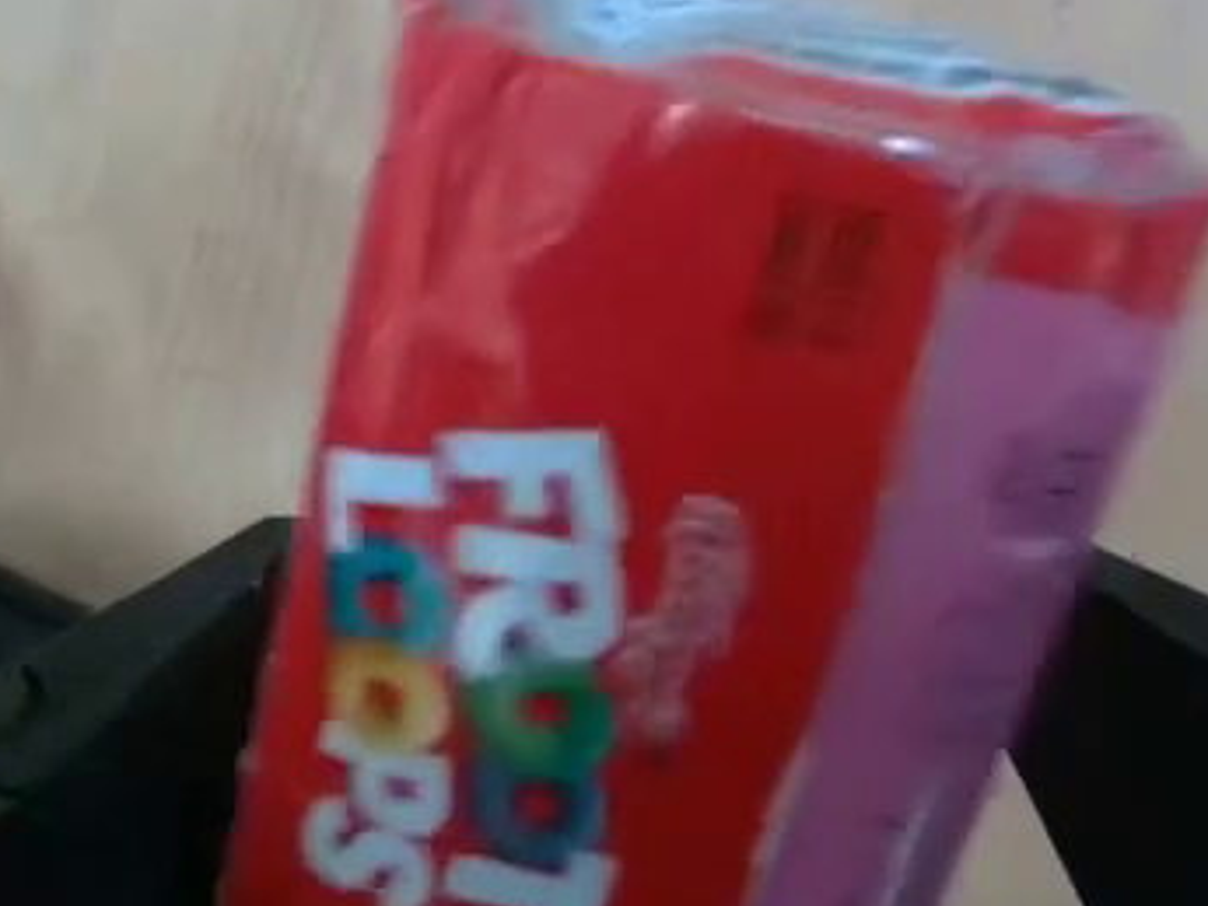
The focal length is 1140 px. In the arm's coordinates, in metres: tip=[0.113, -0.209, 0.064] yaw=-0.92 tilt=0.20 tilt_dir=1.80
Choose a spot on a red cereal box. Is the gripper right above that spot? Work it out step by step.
Red cereal box: pixel (709, 470)
Spot straight below the gripper: (628, 552)
Offset right in the image ≈ 0.008 m
Offset up in the image ≈ 0.024 m
Image right, in the arm's axes = (cos(yaw), sin(yaw)) = (cos(-0.92), sin(-0.92)) = (0.606, -0.796)
Image up, in the arm's axes = (-sin(yaw), cos(yaw)) = (0.796, 0.606)
Move = offset right × image right + offset up × image up = 0.008 × (0.606, -0.796) + 0.024 × (0.796, 0.606) = (0.024, 0.008) m
New position = tip + move = (0.113, -0.209) + (0.024, 0.008) = (0.137, -0.201) m
Length of the move = √(0.024² + 0.008²) = 0.025 m
Lined up (within 0.02 m)? 0.025 ≥ 0.02, so no
